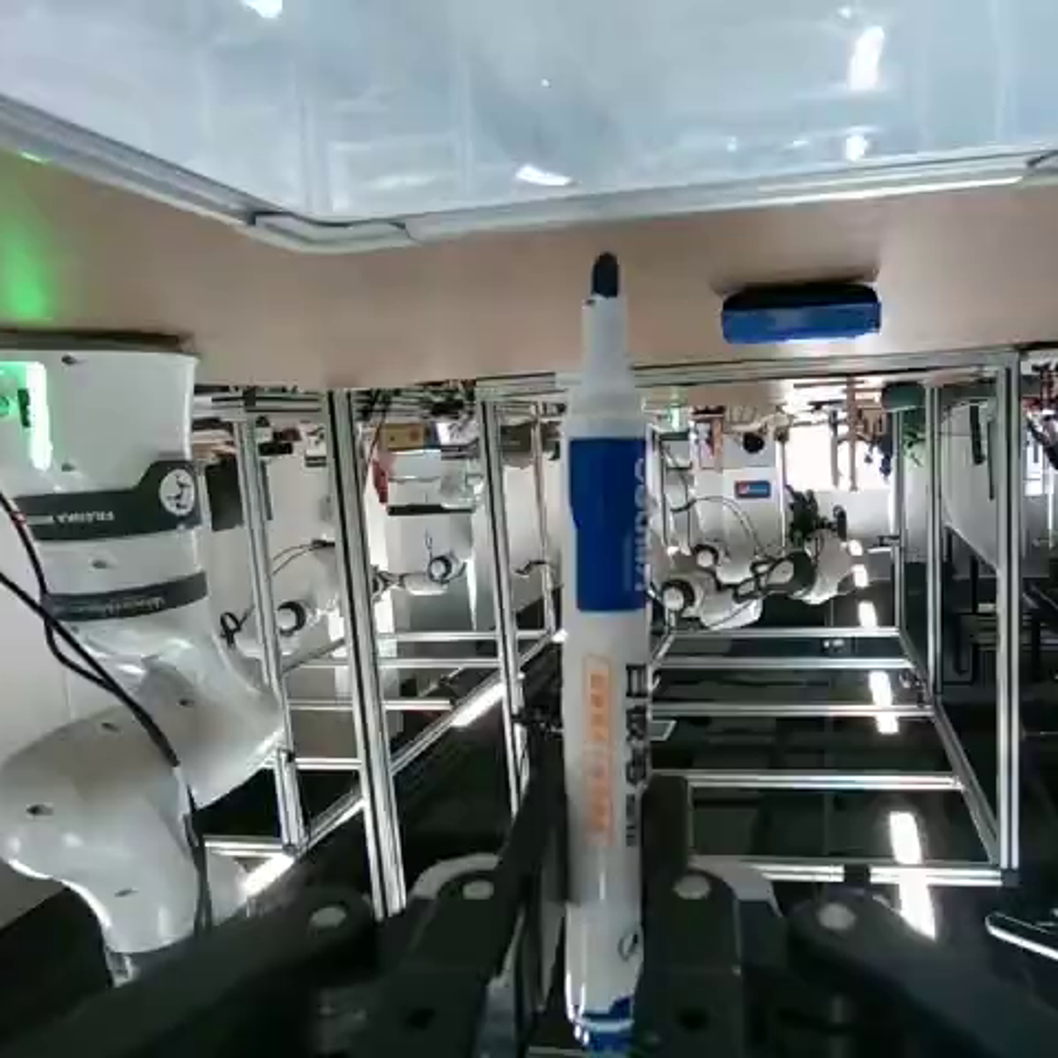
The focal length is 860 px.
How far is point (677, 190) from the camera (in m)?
0.284
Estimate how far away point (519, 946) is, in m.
0.109
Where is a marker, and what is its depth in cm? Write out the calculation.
Location: (600, 662)
Edges: (564, 650), (650, 649)
Apparent span = √((650 - 564)² + (650 - 649)²) = 86 px
Real span ≈ 1.3 cm
Distance = focal length × real span / apparent span = 860 × 1.3 / 86 = 13.0 cm
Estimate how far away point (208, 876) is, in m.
0.703
